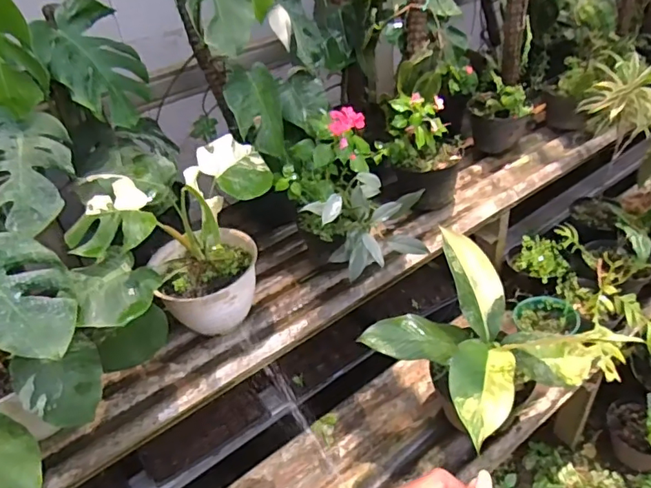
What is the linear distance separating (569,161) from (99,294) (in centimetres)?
133.4

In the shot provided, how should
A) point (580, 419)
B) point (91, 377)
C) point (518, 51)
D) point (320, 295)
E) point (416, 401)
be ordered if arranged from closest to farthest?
point (91, 377) → point (320, 295) → point (416, 401) → point (518, 51) → point (580, 419)

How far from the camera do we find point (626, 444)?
145.1 cm

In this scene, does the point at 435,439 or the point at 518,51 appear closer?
the point at 435,439

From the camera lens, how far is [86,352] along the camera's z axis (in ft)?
2.734

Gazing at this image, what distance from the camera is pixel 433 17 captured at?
116.1cm

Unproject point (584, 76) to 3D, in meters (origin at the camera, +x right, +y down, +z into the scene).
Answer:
(0.774, -0.500, 1.500)

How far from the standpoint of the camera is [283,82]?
111.5 cm

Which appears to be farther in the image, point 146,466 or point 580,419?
point 580,419

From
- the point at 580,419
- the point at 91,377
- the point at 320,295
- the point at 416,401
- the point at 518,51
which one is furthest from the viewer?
the point at 580,419

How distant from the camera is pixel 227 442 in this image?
1192mm

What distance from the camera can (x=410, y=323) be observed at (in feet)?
3.371

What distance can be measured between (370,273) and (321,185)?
0.736ft

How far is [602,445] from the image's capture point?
1.502 m

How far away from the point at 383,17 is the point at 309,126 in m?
0.327

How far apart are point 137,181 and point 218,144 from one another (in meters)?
0.151

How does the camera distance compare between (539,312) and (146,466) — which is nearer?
(146,466)

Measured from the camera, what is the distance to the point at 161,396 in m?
0.978

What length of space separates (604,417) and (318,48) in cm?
134.4

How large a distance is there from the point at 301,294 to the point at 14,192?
0.565 meters

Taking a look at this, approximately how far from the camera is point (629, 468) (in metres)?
1.453

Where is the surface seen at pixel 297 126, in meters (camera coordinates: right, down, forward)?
(-0.060, -0.259, 1.143)

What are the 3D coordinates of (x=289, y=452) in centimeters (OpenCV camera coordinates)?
(-8.1, 47.2, 117.5)
